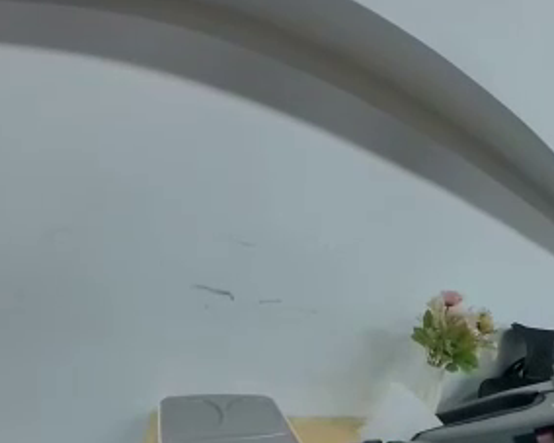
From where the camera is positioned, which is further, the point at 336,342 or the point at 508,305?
the point at 508,305

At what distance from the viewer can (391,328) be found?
0.616 meters

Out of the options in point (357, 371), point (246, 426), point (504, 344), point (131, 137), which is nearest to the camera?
point (246, 426)

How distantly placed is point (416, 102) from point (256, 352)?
65.4cm

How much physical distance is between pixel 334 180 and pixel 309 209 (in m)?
0.080

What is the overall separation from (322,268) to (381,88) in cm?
41.3

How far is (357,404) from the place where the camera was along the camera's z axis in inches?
23.53

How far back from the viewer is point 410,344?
2.043 feet

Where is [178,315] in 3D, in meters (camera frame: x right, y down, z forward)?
(-0.191, 0.166, 0.556)

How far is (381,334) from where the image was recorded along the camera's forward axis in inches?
24.08

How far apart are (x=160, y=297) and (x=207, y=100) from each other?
36.4 centimetres

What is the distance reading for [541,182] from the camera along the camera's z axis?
0.646 metres

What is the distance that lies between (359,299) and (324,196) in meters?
0.234

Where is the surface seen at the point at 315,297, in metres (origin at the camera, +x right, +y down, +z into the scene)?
(0.073, 0.154, 0.594)

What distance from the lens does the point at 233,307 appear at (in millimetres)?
571

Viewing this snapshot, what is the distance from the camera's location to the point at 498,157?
658mm

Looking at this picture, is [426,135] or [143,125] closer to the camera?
[143,125]

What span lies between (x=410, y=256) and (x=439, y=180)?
20.2cm

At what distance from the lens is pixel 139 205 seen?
0.555m

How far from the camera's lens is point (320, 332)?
593mm

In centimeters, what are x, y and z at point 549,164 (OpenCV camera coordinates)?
(66.0, -19.4, 55.4)

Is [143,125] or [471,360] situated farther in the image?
[143,125]

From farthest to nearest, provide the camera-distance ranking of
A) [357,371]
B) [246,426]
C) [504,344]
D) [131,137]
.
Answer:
[504,344], [357,371], [131,137], [246,426]
